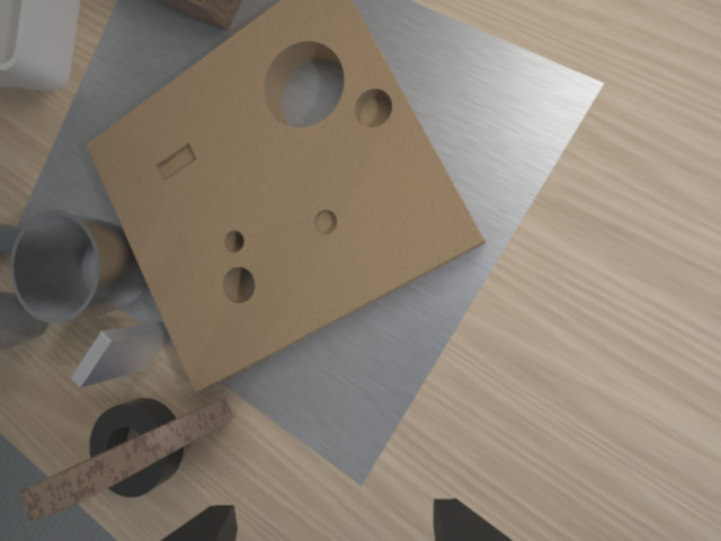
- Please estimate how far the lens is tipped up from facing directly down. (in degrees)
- 16 degrees
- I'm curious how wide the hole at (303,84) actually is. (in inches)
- 2 inches
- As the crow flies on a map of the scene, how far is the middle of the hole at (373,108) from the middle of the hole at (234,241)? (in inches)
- 5 inches
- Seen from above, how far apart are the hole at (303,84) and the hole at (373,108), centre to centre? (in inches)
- 2 inches
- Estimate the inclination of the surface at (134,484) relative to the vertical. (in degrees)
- 90 degrees
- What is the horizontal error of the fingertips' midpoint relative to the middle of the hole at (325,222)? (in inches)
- 4 inches
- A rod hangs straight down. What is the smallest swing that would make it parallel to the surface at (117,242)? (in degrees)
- 5 degrees
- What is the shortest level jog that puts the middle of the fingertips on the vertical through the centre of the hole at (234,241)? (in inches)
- 6 inches
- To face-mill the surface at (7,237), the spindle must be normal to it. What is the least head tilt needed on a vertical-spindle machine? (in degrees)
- 0 degrees
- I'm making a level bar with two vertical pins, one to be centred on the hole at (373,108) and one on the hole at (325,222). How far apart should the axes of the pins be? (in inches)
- 3 inches
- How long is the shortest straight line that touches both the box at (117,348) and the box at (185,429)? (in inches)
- 2 inches
